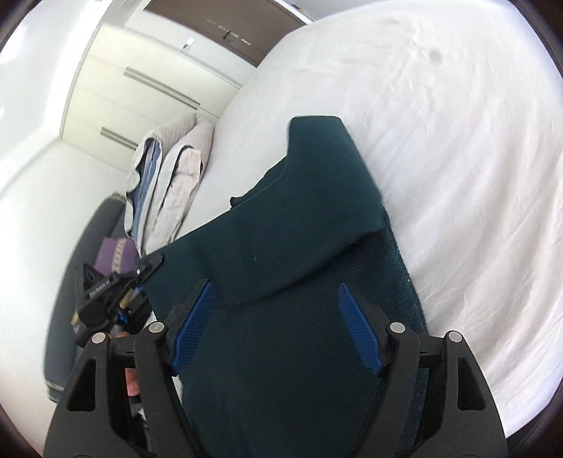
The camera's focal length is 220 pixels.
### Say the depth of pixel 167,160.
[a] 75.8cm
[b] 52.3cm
a

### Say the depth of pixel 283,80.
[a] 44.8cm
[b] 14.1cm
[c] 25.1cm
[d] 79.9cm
a

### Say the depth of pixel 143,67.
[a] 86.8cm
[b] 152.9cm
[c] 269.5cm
b

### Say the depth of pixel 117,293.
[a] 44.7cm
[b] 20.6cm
b

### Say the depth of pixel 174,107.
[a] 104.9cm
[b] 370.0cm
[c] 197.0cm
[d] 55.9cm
c

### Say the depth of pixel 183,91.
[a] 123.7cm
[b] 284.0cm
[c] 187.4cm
c

